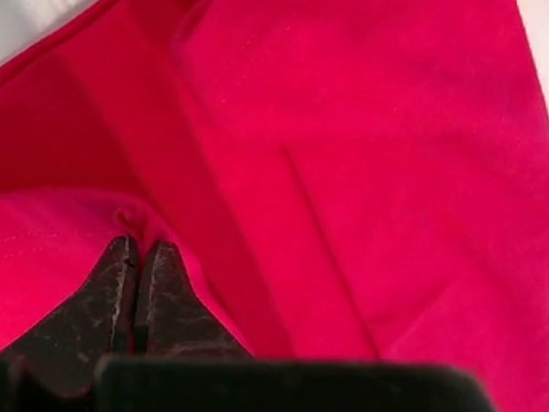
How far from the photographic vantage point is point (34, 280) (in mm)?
209

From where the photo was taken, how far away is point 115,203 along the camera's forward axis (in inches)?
8.32

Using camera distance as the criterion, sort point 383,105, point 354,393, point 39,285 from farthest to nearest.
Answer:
point 383,105, point 39,285, point 354,393

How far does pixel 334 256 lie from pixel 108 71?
130mm

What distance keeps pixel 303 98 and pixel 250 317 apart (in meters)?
0.102

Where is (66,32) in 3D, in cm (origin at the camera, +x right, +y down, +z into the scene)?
(-6.0, -5.0, 17.5)

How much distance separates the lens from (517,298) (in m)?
0.341

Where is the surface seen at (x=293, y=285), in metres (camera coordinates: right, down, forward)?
(0.007, 0.034, 0.274)

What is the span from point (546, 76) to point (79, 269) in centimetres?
19.5

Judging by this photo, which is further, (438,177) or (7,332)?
(438,177)

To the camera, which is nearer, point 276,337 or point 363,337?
point 276,337

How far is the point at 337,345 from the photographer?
0.994 feet

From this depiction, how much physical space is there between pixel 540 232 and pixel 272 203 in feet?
0.460

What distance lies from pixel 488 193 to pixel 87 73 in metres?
0.183

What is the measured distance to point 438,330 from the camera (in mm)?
328

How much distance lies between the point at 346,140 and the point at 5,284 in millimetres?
134

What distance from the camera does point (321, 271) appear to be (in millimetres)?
277

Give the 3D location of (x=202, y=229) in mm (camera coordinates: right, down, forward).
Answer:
(-28, 9, 238)

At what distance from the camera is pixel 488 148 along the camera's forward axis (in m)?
0.268

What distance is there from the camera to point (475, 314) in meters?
0.335

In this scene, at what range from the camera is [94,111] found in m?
0.193

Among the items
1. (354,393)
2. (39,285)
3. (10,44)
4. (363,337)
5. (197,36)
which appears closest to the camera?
(354,393)

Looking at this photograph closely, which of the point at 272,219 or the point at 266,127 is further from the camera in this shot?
the point at 272,219
